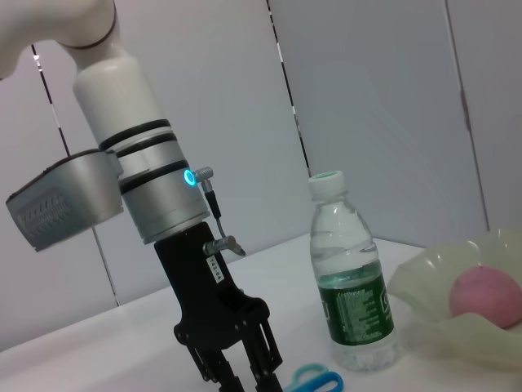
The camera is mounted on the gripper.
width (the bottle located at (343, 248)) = 6 cm
